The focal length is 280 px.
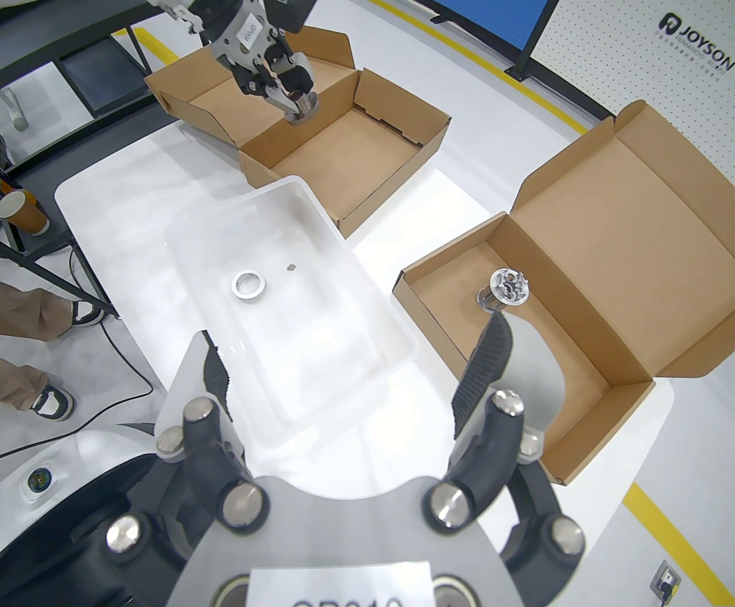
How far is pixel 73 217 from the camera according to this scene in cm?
44.4

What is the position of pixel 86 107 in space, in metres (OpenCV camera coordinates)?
(-0.947, -0.654, 0.841)

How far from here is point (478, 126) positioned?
1.342 metres

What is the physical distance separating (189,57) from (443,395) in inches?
28.89

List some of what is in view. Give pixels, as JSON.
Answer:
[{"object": "metal ring", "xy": [250, 285]}, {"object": "clear tray", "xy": [321, 212]}]

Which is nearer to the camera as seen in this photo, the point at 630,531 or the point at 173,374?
the point at 173,374

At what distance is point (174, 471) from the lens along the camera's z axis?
0.072m

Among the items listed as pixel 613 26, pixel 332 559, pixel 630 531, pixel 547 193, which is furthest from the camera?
pixel 613 26

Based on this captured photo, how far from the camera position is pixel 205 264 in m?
0.421

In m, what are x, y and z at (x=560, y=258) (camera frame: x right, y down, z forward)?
(0.294, -0.058, 0.398)

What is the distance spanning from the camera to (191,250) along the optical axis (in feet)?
1.266

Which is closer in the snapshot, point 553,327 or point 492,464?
point 492,464

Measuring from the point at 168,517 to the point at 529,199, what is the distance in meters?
0.515

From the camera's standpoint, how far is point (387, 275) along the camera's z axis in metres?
0.448

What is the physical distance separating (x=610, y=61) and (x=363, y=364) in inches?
72.42

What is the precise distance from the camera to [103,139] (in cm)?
74.3

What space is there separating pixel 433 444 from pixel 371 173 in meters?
0.455

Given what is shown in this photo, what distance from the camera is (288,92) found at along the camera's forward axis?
0.378m
